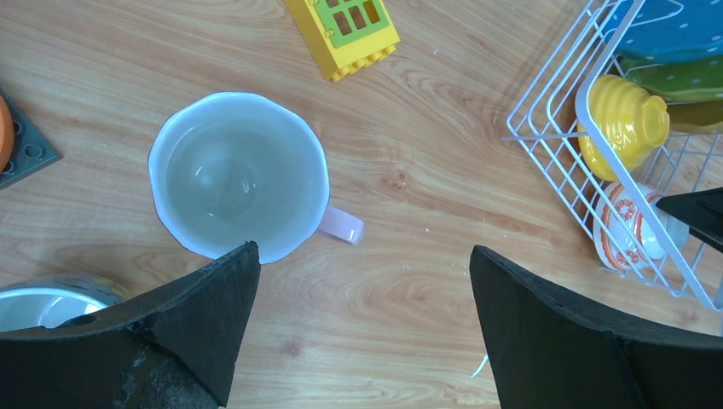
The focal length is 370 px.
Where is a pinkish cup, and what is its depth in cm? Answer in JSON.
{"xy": [240, 172], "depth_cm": 27.1}
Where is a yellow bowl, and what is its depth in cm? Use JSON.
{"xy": [631, 118], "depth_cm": 38.8}
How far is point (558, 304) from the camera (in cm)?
8.7
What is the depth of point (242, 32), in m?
0.28
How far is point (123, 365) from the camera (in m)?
0.07
